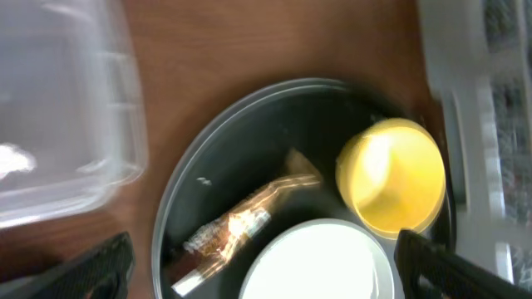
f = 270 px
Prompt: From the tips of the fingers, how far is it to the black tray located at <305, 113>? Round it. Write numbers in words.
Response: Twenty-two centimetres.

